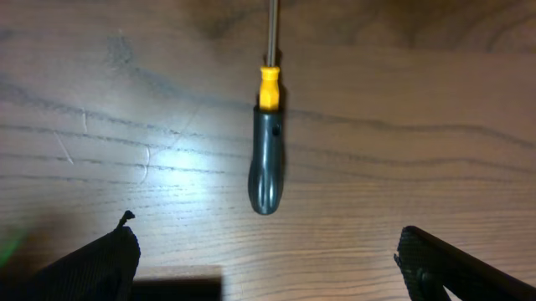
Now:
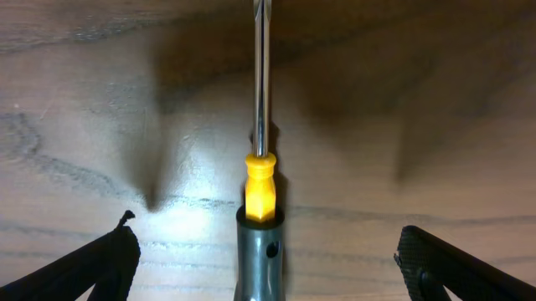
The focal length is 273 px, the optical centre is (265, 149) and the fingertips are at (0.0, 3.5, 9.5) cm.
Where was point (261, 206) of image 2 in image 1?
[270, 98]
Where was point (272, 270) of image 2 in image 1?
[275, 146]
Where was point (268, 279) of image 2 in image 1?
[273, 152]
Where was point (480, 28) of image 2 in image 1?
out of view
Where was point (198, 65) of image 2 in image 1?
[234, 6]
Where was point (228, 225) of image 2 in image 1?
[246, 122]
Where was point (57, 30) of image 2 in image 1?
out of view
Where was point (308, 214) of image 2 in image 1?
[300, 116]
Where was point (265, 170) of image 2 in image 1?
[273, 74]
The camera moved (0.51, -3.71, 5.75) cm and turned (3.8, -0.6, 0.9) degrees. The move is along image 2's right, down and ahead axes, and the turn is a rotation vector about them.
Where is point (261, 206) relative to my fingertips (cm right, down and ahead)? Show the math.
Same point in image 1: (270, 98)
Lens distortion: small
Without the rotation = (270, 98) rotated by (-3.8, 0.6, -0.9) degrees = (272, 116)
Shift in y = 116 - 206 = -90 px
Pixels from centre = 116 - 149 = -33 px
Depth = (focal length * move down - pixels from centre * move ahead) / shift = (273 * (-3.71) - (-33) * 5.75) / (-90) = (-1012.83 - (-189.75)) / (-90) = -823.08 / (-90) = 9.1 cm
Right of the camera = (x - centre x) * depth / focal length = (261 - 265) * 9.1 / 273 = -0.1 cm
Down from the camera = (y - centre y) * depth / focal length = (206 - 149) * 9.1 / 273 = 1.9 cm
Offset = (right, down, depth) - fingertips = (-0.1, 1.9, 9.1) - (0.0, 3.5, 9.5) = (-0.1, -1.6, -0.4) cm
Between the fingers? maybe
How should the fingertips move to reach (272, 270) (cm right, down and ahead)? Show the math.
Same point in image 1: (275, 146)
Lens distortion: small
Without the rotation = (275, 146) rotated by (-3.8, 0.6, -0.9) degrees = (278, 164)
Shift in y = 164 - 270 = -106 px
Pixels from centre = 164 - 149 = 15 px
Depth = (focal length * move down - pixels from centre * move ahead) / shift = (273 * (-3.71) - 15 * 5.75) / (-106) = (-1012.83 - 86.25) / (-106) = -1099.08 / (-106) = 10.4 cm
Right of the camera = (x - centre x) * depth / focal length = (272 - 265) * 10.4 / 273 = 0.3 cm
Down from the camera = (y - centre y) * depth / focal length = (270 - 149) * 10.4 / 273 = 4.6 cm
Offset = (right, down, depth) - fingertips = (0.3, 4.6, 10.4) - (0.0, 3.5, 9.5) = (0.3, 1.1, 0.9) cm
Between the fingers? maybe
